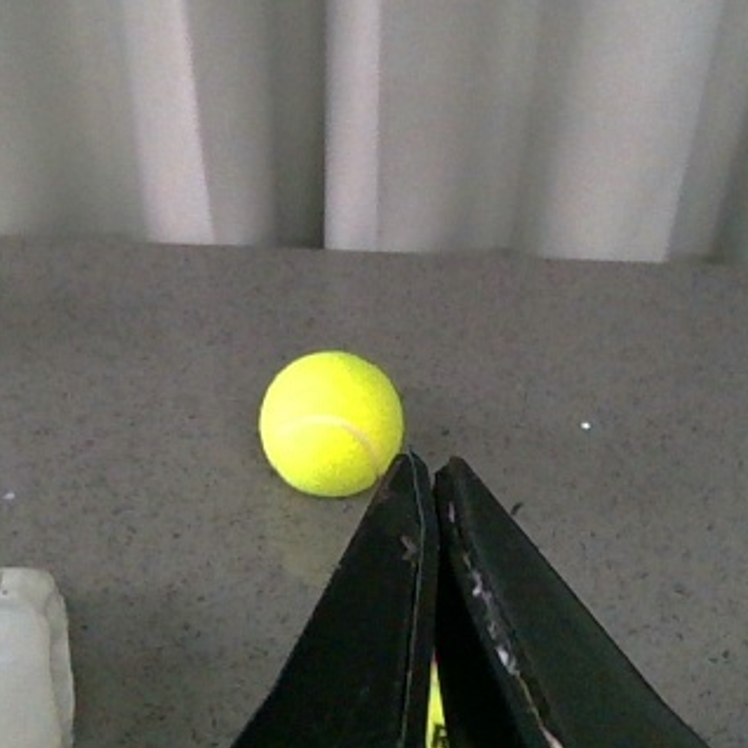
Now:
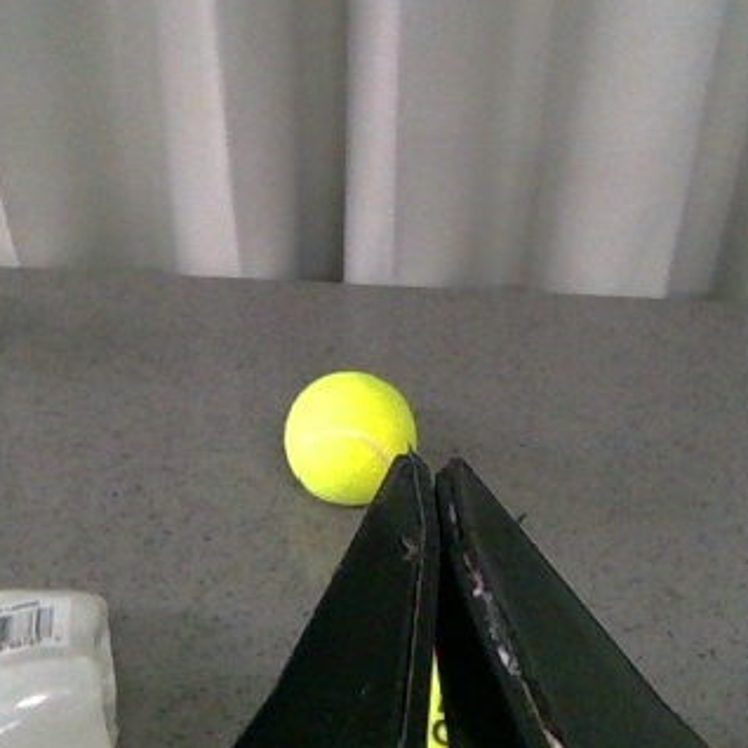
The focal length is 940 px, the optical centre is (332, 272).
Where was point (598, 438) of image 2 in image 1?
[597, 417]
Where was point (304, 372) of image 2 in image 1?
[282, 347]
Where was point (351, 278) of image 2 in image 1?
[332, 244]
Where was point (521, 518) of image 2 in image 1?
[515, 508]
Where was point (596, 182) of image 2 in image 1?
[593, 140]
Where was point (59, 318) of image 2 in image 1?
[18, 292]
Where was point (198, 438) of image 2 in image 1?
[167, 423]
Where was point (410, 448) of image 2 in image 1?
[400, 438]
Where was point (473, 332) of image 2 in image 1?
[463, 302]
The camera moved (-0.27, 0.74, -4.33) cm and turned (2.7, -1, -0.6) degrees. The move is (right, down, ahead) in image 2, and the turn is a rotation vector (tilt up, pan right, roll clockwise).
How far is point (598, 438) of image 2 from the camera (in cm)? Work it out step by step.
In image 1: (597, 417)
Lens distortion: small
Corrected for the turn = (597, 417) rotated by (-2.7, 1, 0.6) degrees = (615, 466)
Shift in y = 466 − 438 = 28 px
Pixels from centre = 466 − 272 = 194 px
Depth = (focal length × move down − pixels from centre × move ahead) ÷ shift = (940 × 0.74 − 194 × (-4.33)) ÷ 28 = (695.6 − (-840.02)) ÷ 28 = 1535.62 ÷ 28 = 54.8 cm
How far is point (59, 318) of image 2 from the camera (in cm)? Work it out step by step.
In image 1: (18, 292)
Lens distortion: small
Corrected for the turn = (18, 292) rotated by (-2.7, 1, 0.6) degrees = (35, 333)
Shift in x = 35 − 59 = -24 px
Pixels from centre = 35 − 332 = -297 px
Depth = (focal length × move right − pixels from centre × move ahead) ÷ shift = (940 × (-0.27) − (-297) × (-4.33)) ÷ (-24) = (-253.8 − 1286.01) ÷ (-24) = -1539.81 ÷ (-24) = 64.2 cm
